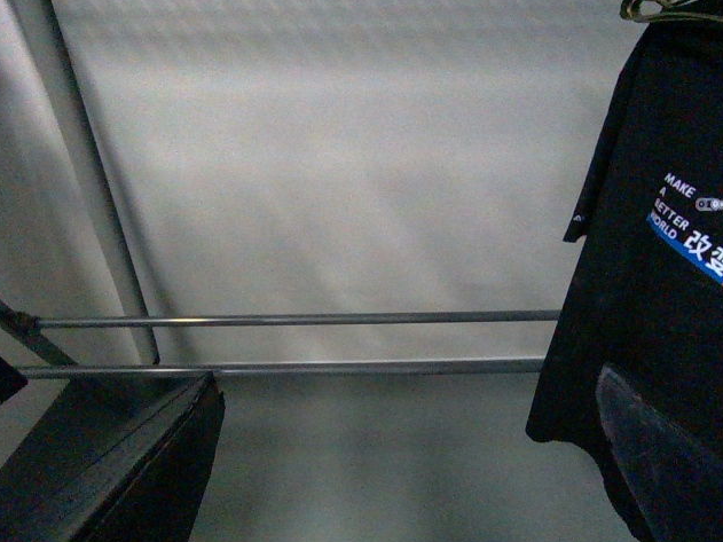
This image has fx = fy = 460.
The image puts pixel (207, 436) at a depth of nine centimetres.
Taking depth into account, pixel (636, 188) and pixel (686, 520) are sixty-three centimetres apart.
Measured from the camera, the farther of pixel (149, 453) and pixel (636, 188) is pixel (636, 188).
